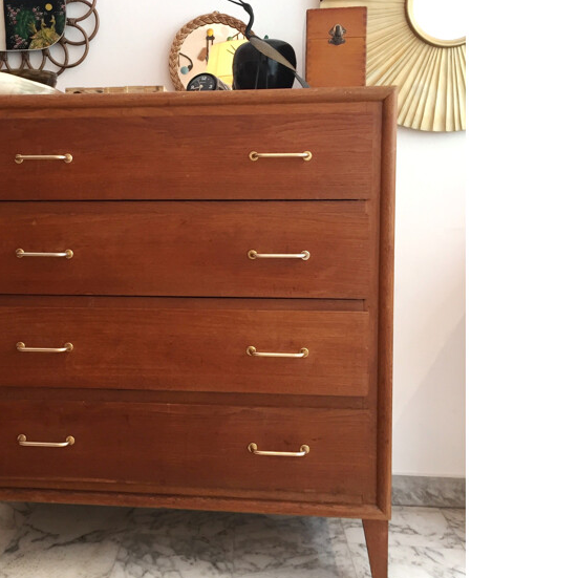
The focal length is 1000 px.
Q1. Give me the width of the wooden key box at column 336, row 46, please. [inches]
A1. About 4.7 inches

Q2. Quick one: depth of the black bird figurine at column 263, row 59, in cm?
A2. About 202.3 centimetres

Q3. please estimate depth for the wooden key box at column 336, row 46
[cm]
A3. About 205.1 centimetres

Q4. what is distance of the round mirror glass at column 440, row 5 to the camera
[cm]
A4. About 223.5 centimetres

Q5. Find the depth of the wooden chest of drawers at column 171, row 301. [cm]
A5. About 190.8 centimetres

